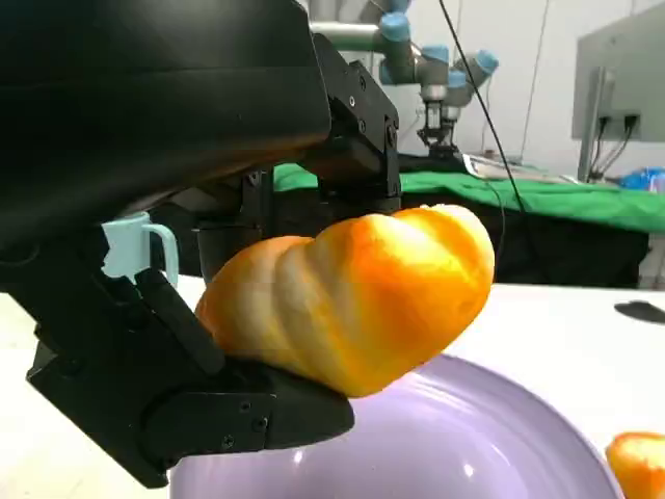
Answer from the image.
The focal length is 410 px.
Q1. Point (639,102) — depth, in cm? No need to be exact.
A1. 116 centimetres

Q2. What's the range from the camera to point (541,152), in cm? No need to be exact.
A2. 200 centimetres

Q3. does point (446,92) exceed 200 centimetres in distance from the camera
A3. No

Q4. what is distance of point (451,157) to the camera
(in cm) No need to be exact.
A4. 125 centimetres

